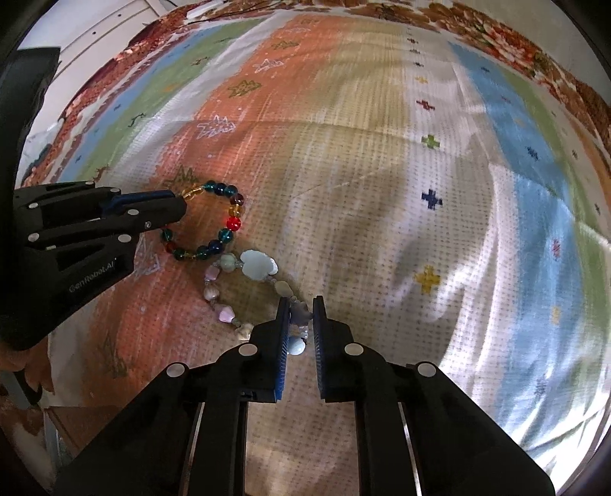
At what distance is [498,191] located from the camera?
0.134 meters

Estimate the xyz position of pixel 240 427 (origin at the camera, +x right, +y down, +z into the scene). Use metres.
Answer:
(-0.017, 0.047, 0.047)

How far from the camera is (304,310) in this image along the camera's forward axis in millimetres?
121

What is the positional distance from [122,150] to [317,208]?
242 mm

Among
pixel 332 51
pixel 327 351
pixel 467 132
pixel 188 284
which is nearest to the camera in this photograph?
pixel 327 351

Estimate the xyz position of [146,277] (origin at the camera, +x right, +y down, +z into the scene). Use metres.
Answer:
(-0.113, 0.019, 0.140)

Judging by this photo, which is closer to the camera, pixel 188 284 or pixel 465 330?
pixel 465 330

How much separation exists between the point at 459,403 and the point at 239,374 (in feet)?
0.229

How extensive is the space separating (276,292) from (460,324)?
0.111 meters

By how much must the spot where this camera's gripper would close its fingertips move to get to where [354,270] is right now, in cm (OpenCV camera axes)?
(2.7, -2.5, 0.0)

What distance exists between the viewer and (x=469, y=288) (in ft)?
0.382

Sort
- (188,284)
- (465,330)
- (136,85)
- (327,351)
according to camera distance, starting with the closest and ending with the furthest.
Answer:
(327,351) < (465,330) < (188,284) < (136,85)

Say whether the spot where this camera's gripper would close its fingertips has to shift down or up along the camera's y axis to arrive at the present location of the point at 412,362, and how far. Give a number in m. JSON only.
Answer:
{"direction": "down", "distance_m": 0.025}

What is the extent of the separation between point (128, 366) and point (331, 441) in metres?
0.142

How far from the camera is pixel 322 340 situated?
0.279 feet

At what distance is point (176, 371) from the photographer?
0.203 feet

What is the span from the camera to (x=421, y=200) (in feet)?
0.458

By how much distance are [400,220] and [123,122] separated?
0.369 metres

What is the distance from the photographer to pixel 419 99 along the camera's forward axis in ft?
0.585

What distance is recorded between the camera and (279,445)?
0.317ft

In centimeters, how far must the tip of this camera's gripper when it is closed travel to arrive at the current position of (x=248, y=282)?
3.8

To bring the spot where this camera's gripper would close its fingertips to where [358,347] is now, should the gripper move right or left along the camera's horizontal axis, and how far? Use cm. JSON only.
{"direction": "right", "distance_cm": 1.9}

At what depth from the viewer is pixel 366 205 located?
14.2 centimetres

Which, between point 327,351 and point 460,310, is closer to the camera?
point 327,351

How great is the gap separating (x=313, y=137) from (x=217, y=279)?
0.124 meters

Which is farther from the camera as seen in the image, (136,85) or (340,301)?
(136,85)

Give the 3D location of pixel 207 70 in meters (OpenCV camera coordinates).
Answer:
(-0.139, -0.259, 0.242)
